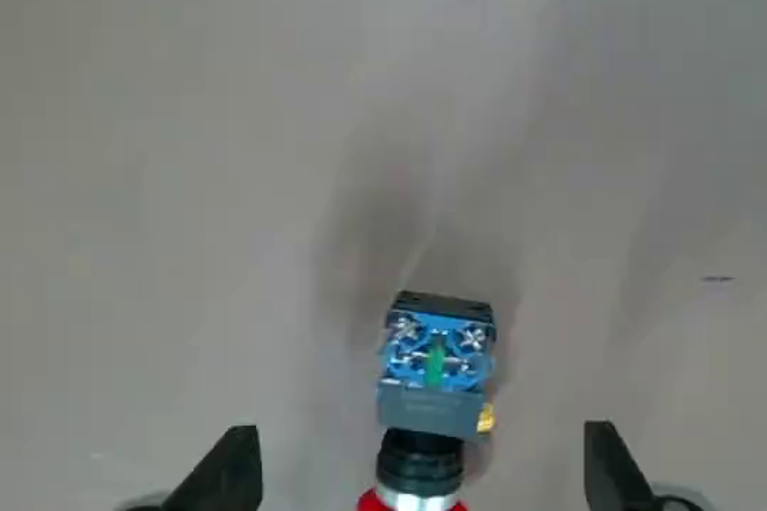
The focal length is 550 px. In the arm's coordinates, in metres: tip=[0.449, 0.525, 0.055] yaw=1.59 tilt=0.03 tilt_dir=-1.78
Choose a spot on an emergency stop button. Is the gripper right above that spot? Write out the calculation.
Emergency stop button: at (424, 424)
Where the gripper would land: (432, 402)
Error right in the image ≈ -0.002 m
Error up in the image ≈ -0.008 m
Image right, in the arm's axes = (cos(yaw), sin(yaw)) = (cos(1.59), sin(1.59)) = (-0.019, 1.000)
Image up, in the arm's axes = (-sin(yaw), cos(yaw)) = (-1.000, -0.019)
Move = error right × image right + error up × image up = -0.002 × (-0.019, 1.000) + (-0.008) × (-1.000, -0.019) = (0.008, -0.002) m
Goal = tip + move = (0.449, 0.525) + (0.008, -0.002) = (0.457, 0.523) m
Distance to move = √(0.008² + (-0.002)²) = 0.008 m
Lined up (within 0.02 m)? 0.008 < 0.02, so yes
